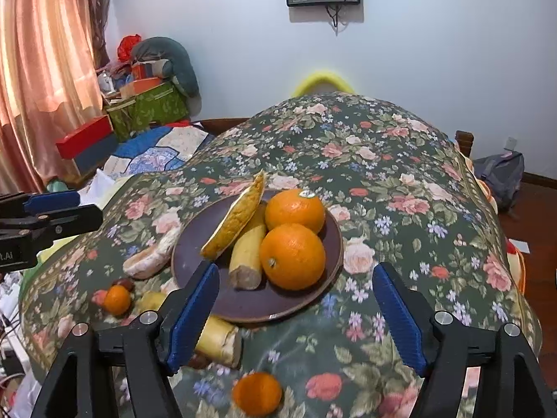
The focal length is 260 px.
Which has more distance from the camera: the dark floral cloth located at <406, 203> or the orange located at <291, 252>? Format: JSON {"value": "dark floral cloth"}
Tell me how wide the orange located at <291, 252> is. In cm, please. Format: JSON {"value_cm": 5.9}
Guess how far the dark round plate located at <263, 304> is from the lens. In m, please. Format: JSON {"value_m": 0.231}
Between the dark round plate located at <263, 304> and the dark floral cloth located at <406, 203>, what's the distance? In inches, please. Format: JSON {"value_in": 9.4}
